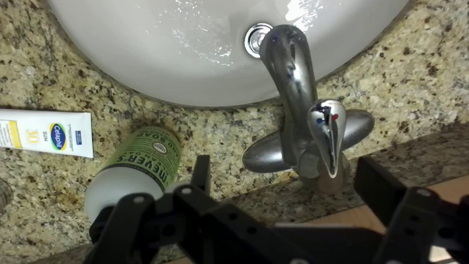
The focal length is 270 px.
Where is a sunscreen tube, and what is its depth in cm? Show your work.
Position in the image: (46, 131)
Edges: (45, 152), (47, 111)
Size in pixels = sqrt((47 - 45)^2 + (152 - 111)^2) = 41 px
Actual size: about 4.9 cm
Distance from the camera = focal length * actual size / size in pixels = 270 * 4.9 / 41 = 32.3 cm
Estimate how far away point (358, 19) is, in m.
0.275
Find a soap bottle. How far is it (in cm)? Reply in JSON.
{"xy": [139, 171], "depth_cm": 22.2}
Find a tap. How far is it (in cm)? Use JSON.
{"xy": [315, 158], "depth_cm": 24.5}
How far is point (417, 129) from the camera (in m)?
0.311
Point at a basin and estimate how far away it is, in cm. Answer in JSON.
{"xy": [166, 44], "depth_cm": 29.0}
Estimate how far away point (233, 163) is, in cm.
32.9
